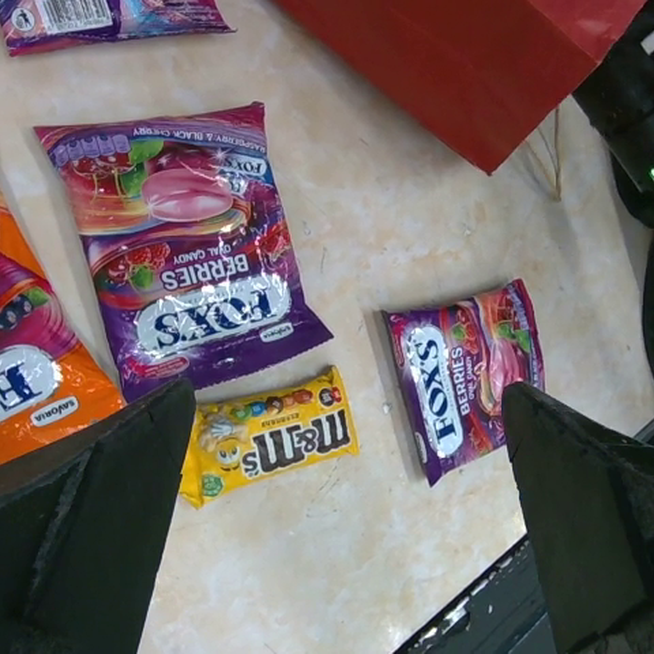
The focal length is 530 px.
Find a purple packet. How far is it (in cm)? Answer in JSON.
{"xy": [179, 211], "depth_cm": 31.2}
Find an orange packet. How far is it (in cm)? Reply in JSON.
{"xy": [0, 380], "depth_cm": 26.0}
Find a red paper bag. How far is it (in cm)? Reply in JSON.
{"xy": [478, 68], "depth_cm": 30.3}
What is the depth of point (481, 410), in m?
0.423
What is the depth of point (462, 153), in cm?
36.3
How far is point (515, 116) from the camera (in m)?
0.313
